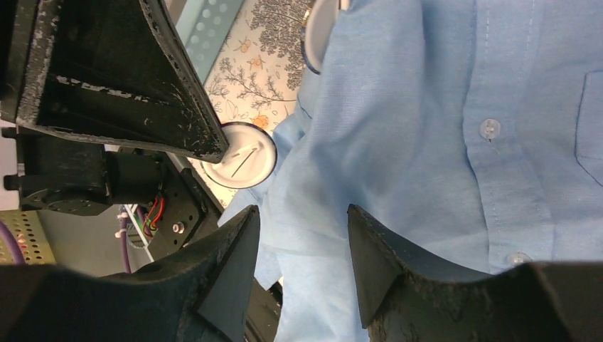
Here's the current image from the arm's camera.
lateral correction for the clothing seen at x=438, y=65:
right
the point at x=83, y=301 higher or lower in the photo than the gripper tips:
lower
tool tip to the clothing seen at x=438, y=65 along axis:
0.072 meters
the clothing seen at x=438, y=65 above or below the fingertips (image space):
above
